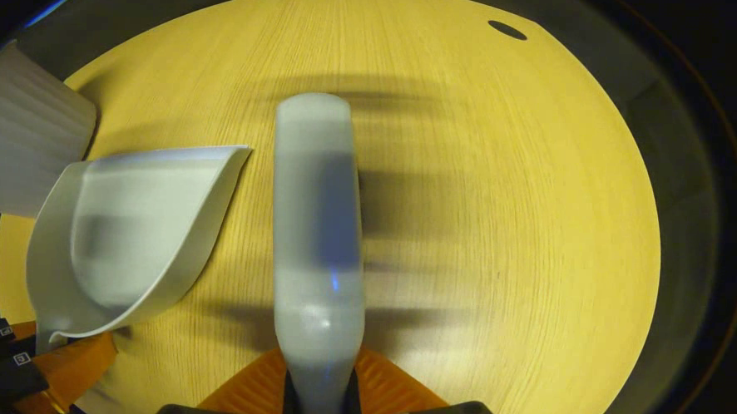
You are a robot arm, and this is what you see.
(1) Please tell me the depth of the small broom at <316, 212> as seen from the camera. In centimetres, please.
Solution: About 10.2 centimetres.
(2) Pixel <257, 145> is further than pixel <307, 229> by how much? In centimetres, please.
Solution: That's about 7.3 centimetres.
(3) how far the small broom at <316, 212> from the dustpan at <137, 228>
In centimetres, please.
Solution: I'd say 15.9 centimetres.
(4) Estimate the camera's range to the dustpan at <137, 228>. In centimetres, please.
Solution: Somewhere near 14.6 centimetres.
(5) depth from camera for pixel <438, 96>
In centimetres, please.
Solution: About 19.0 centimetres from the camera.
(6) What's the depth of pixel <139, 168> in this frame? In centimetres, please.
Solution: I'd estimate 15.9 centimetres.
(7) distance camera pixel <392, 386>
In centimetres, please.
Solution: The camera is 8.7 centimetres from pixel <392, 386>.
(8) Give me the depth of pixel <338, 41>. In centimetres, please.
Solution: I'd estimate 20.6 centimetres.
